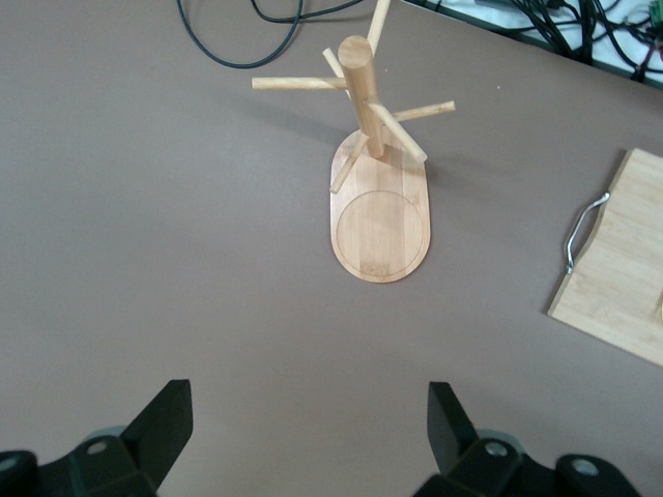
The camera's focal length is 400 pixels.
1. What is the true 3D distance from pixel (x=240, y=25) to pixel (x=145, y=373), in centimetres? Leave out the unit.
55
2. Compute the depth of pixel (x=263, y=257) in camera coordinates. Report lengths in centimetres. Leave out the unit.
59
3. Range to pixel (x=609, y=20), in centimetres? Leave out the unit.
53
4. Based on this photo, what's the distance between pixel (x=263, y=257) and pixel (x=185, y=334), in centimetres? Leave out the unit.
17
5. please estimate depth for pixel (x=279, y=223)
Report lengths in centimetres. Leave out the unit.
59
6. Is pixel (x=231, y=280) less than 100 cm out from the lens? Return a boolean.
True
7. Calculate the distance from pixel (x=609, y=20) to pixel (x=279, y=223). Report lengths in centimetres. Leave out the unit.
52
